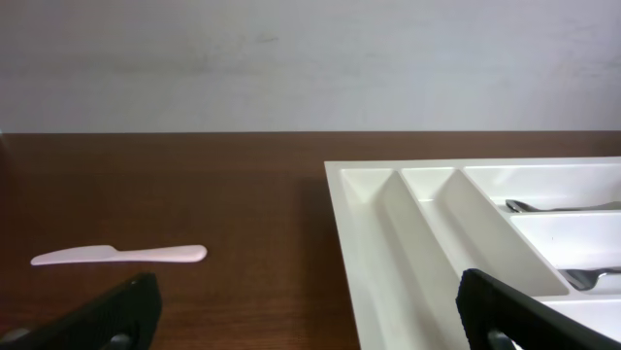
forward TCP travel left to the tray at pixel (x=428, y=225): 19 cm
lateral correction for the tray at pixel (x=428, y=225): right
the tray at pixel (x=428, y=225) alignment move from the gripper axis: right by 12 cm and down by 11 cm
